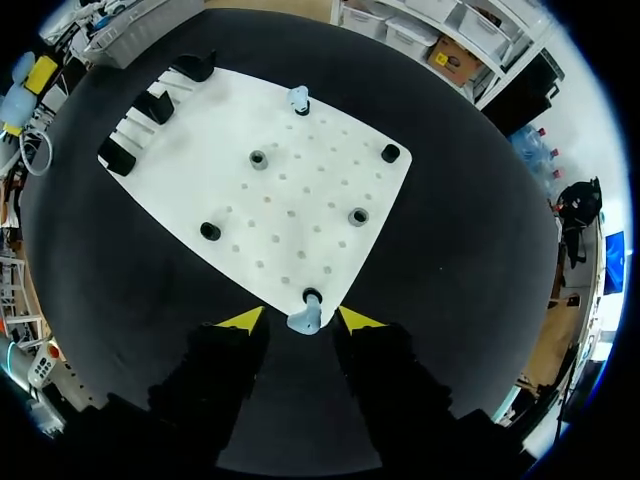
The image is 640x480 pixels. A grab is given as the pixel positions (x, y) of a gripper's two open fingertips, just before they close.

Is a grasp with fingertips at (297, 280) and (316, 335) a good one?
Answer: Yes

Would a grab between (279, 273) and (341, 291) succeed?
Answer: No

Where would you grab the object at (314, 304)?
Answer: [[278, 292], [334, 316]]

